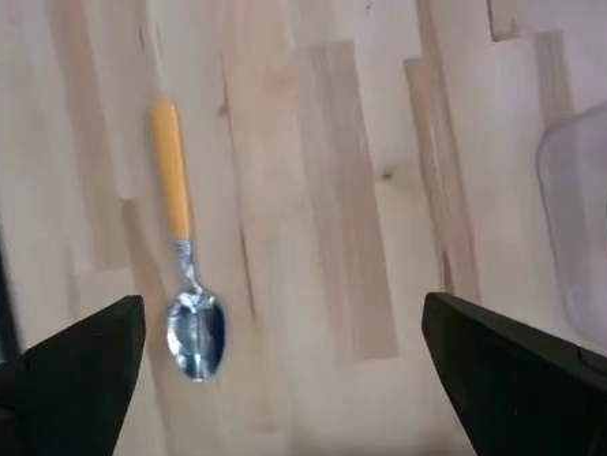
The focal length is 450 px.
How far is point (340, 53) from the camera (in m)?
0.295
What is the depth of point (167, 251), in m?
0.319
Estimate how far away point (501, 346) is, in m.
0.084
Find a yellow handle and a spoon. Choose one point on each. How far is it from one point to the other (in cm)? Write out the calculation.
Yellow handle: pixel (165, 115), depth: about 30.7 cm
Spoon: pixel (195, 316), depth: about 30.6 cm
Gap across the image: about 14.0 cm
Depth gap = 30.7 - 30.6 = 0.1 cm
Total distance = sqrt(gap across the image^2 + depth gap^2) = sqrt(14.0^2 + 0.1^2) = 14.0 cm
